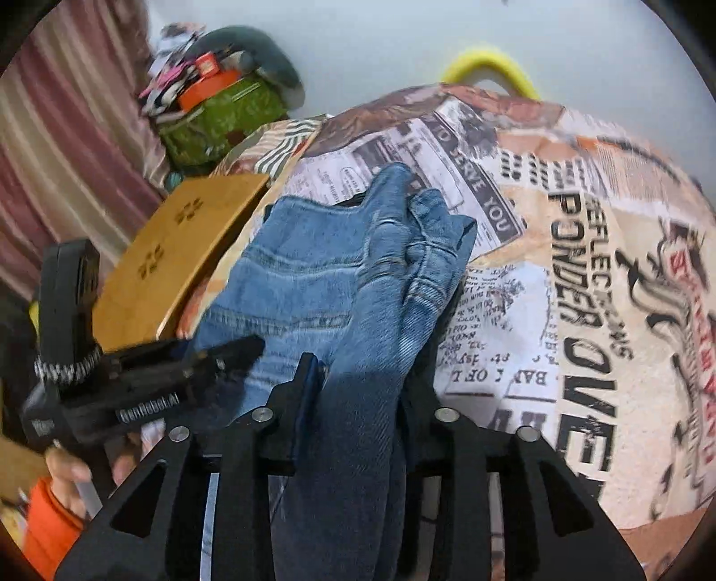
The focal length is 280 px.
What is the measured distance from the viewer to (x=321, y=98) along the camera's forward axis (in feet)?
3.725

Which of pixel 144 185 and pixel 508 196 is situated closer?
pixel 508 196

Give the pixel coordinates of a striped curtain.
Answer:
(58,148)

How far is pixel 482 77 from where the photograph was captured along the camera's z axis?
28.85 inches

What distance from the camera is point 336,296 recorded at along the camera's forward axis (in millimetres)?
146

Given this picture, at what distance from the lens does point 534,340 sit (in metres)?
0.142

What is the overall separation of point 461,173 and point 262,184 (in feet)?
1.184

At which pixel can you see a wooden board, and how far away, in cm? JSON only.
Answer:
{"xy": [178, 250], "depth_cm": 44.0}

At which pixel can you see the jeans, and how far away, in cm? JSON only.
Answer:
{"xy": [322, 267], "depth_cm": 16.7}

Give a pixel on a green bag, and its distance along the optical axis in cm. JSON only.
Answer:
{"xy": [223, 116], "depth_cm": 93.1}

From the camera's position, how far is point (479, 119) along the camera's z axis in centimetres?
29.6

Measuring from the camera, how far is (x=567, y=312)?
0.151 m

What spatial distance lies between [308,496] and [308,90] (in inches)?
60.37

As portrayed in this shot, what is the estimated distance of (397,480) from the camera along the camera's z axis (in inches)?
3.08

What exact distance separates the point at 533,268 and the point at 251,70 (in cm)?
139.1

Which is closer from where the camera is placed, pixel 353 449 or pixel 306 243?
pixel 353 449

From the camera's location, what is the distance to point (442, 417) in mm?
74

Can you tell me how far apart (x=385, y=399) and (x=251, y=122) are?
137.0cm

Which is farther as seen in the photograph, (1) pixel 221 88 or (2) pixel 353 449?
(1) pixel 221 88

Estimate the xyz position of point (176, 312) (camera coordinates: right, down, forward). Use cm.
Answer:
(-27.6, 2.5, 38.0)

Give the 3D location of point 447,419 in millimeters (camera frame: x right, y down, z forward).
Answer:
(29, 37, 73)
